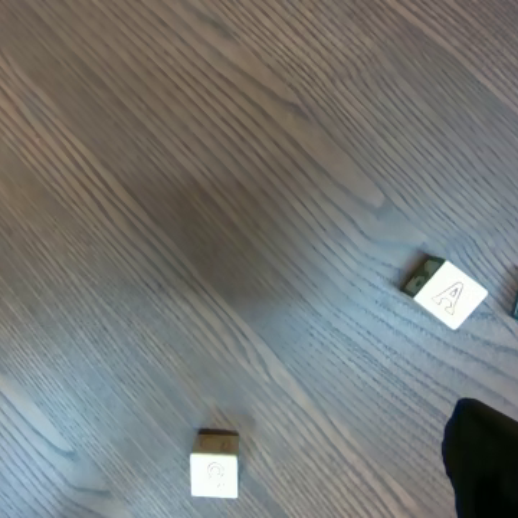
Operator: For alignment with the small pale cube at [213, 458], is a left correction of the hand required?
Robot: Nope
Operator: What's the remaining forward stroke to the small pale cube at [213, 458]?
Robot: The approach depth from the fingertips to the small pale cube at [213, 458] is about 14 cm.
